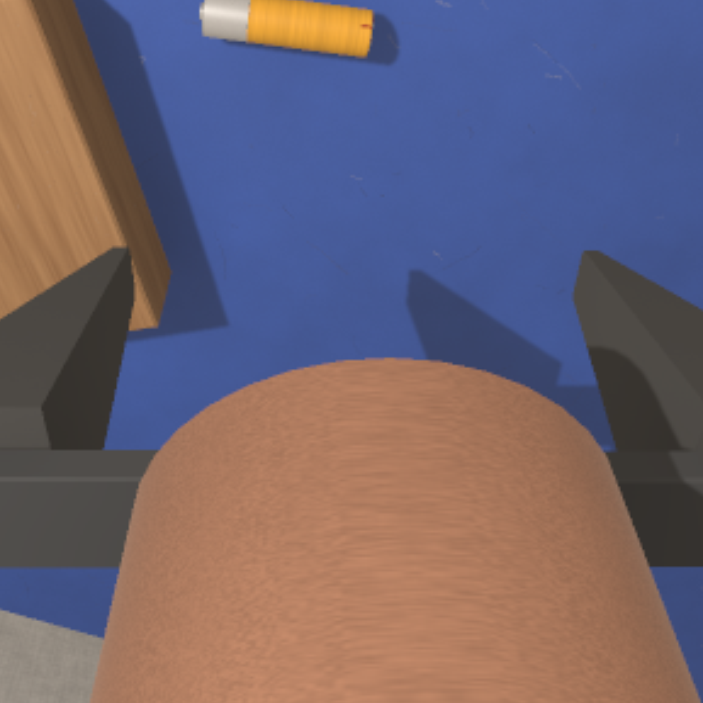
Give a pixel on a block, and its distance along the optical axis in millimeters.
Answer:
(10, 132), 228 millimeters

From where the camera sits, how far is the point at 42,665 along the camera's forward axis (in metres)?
0.60

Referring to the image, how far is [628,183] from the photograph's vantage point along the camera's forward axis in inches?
11.26

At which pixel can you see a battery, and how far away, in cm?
(285,23), 22.9 cm

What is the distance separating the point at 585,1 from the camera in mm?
242

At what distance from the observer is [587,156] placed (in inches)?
10.96

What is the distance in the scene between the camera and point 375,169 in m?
0.28

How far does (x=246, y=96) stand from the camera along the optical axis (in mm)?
258

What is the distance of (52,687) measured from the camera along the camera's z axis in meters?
0.60
